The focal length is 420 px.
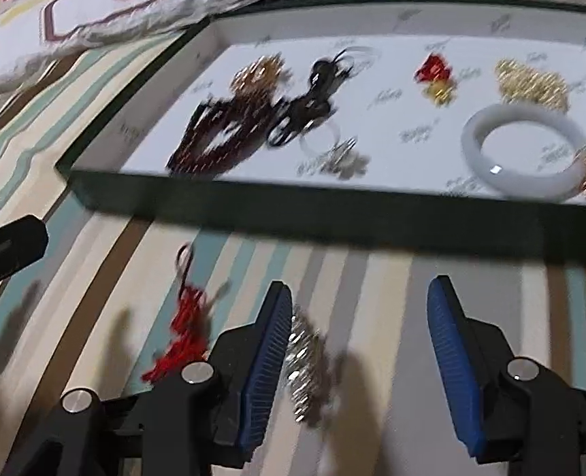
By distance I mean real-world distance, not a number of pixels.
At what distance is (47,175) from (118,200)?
0.12 meters

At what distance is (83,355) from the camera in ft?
0.56

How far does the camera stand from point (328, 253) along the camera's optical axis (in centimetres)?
17.9

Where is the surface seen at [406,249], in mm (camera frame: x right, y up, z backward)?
(47, -5, -170)

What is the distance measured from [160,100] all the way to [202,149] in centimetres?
8.4

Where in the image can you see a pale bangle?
(527, 149)

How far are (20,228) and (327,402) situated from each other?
5.30 inches

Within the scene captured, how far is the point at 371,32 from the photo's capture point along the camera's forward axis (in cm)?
29.6

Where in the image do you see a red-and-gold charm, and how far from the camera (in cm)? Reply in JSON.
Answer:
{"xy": [436, 77], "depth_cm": 23.1}

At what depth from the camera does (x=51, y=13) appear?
1.899 feet

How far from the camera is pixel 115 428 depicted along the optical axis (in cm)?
7.4

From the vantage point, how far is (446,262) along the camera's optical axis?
16.2cm

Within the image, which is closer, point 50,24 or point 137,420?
point 137,420

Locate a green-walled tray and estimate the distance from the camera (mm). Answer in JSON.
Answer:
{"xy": [370, 217], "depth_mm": 158}

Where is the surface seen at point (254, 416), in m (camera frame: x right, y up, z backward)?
(-0.009, -0.036, -0.078)

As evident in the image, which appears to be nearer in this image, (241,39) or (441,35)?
(441,35)

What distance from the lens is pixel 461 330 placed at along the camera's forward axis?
3.55 inches

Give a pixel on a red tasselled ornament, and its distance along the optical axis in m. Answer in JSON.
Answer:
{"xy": [180, 329], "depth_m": 0.161}

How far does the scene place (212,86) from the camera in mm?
303

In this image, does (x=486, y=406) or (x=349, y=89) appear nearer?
(x=486, y=406)

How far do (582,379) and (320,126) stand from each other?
7.44 inches
